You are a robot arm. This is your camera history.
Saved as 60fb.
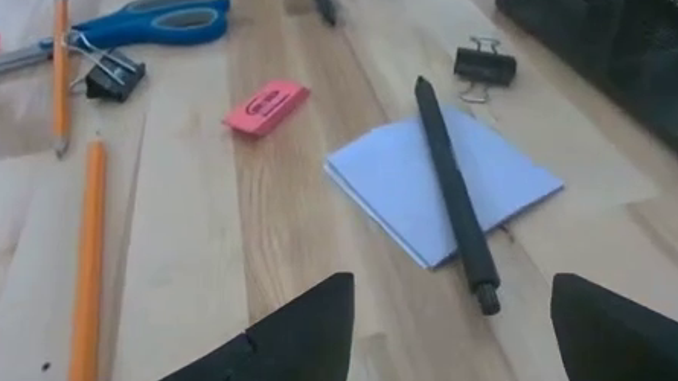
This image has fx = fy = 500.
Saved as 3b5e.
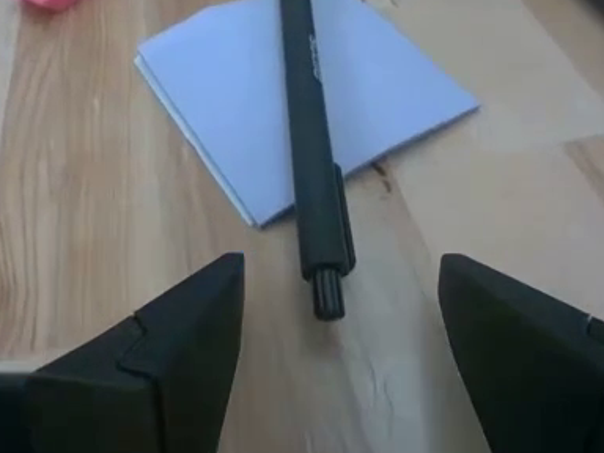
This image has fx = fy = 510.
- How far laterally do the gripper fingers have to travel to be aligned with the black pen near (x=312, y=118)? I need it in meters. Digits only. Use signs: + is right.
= -0.006
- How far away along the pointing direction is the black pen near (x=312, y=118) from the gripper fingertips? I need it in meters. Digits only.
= 0.032
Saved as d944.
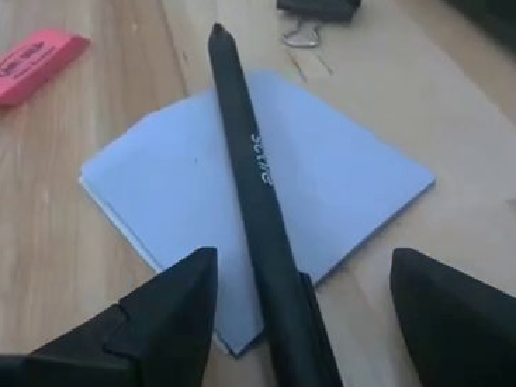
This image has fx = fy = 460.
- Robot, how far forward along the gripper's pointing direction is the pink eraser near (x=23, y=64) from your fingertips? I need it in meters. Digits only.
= 0.086
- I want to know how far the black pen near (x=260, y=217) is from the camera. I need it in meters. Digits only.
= 0.114
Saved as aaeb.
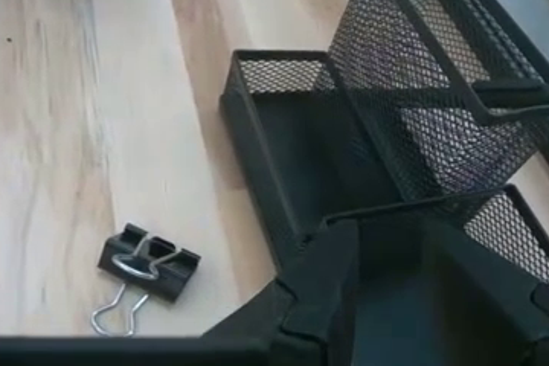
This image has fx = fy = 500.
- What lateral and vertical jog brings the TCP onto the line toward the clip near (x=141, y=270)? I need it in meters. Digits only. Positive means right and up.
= [-0.086, -0.051]
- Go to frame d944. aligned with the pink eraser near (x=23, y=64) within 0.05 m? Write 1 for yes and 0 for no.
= 0
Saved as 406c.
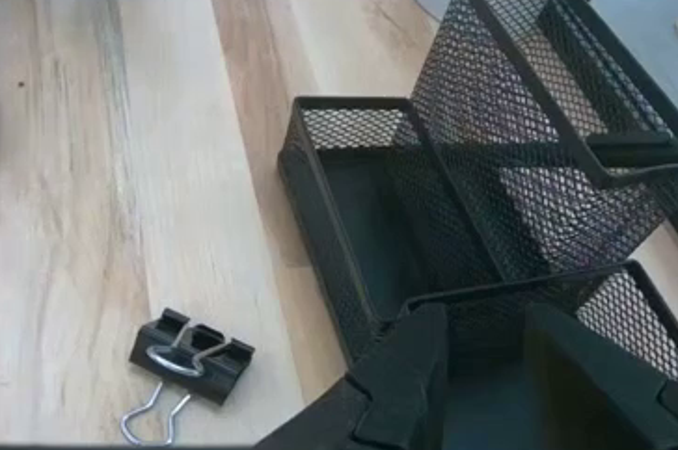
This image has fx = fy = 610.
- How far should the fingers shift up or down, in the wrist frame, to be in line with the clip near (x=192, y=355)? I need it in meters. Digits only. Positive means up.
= -0.049
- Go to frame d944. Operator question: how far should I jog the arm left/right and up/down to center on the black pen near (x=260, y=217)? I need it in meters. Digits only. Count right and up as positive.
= [-0.011, 0.008]
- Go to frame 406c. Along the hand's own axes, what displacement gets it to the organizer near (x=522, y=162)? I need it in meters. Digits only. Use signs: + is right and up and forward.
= [0.020, 0.002, 0.101]
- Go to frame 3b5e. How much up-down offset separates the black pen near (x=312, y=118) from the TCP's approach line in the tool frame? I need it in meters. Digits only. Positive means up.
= 0.025
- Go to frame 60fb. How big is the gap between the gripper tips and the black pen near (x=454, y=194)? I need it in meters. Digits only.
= 0.089
